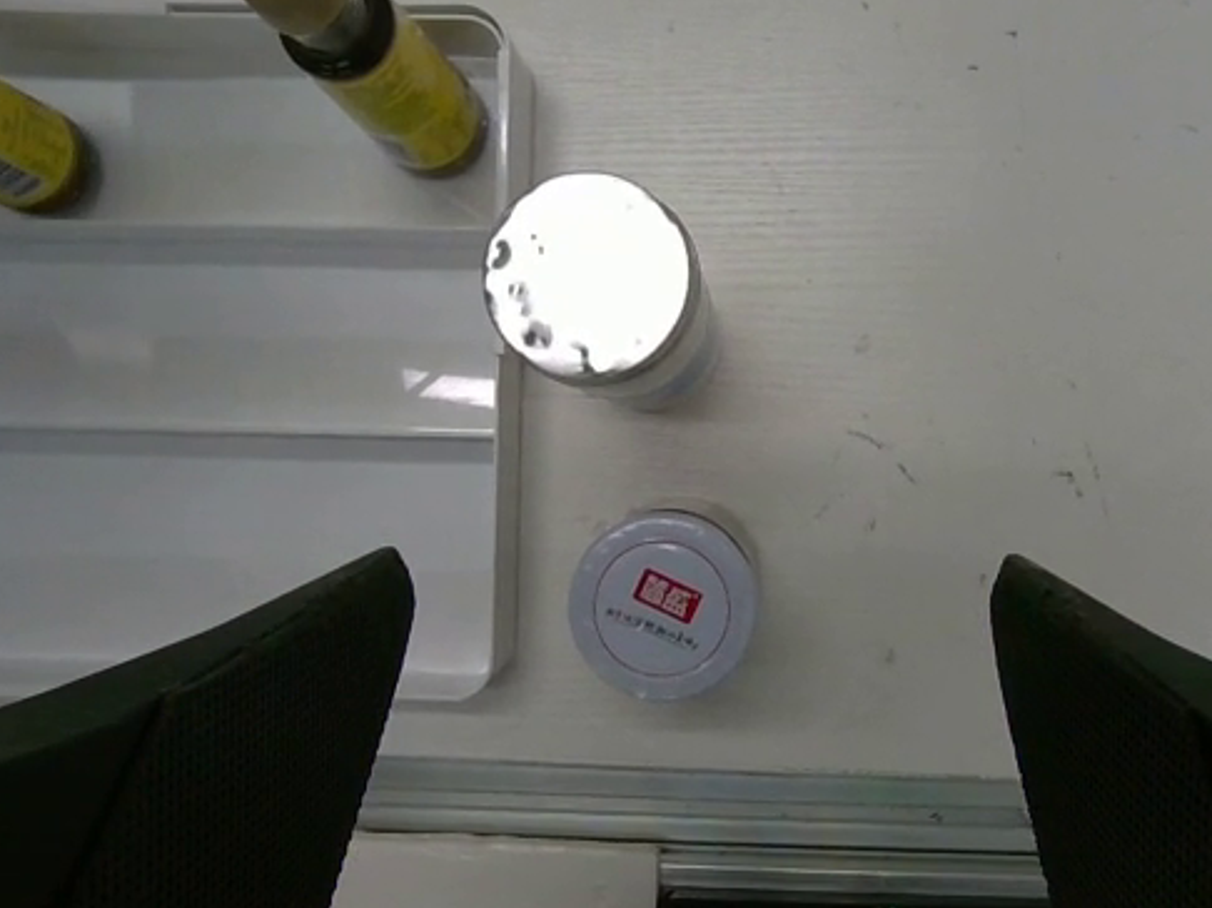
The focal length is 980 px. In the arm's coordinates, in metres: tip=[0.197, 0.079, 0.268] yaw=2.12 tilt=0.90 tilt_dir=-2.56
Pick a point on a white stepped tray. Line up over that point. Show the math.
White stepped tray: pixel (225, 380)
Going straight down, the gripper lands at: (747, 513)
Gap right in the picture: about -0.220 m
Gap up in the picture: about 0.055 m
Picture right, in the arm's axes = (cos(yaw), sin(yaw)) = (cos(2.12), sin(2.12)) = (-0.522, 0.853)
Picture up, in the arm's axes = (-sin(yaw), cos(yaw)) = (-0.853, -0.522)
Move = gap right * picture right + gap up * picture up = -0.220 * (-0.522, 0.853) + 0.055 * (-0.853, -0.522) = (0.068, -0.216) m
Target = tip + move = (0.197, 0.079) + (0.068, -0.216) = (0.265, -0.137) m
Distance to move = sqrt(0.068^2 + (-0.216)^2) = 0.226 m
Lined up before moving (within 0.02 m)? 0.226 >= 0.02, so no
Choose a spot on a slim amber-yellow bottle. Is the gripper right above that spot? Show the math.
Slim amber-yellow bottle: pixel (352, 41)
Going straight down, the gripper lands at: (747, 513)
Gap right in the picture: about -0.116 m
Gap up in the picture: about 0.146 m
Picture right, in the arm's axes = (cos(yaw), sin(yaw)) = (cos(2.12), sin(2.12)) = (-0.522, 0.853)
Picture up, in the arm's axes = (-sin(yaw), cos(yaw)) = (-0.853, -0.522)
Move = gap right * picture right + gap up * picture up = -0.116 * (-0.522, 0.853) + 0.146 * (-0.853, -0.522) = (-0.064, -0.175) m
Target = tip + move = (0.197, 0.079) + (-0.064, -0.175) = (0.133, -0.096) m
Distance to move = sqrt((-0.064)^2 + (-0.175)^2) = 0.186 m
Lined up (within 0.02 m)? 0.186 >= 0.02, so no
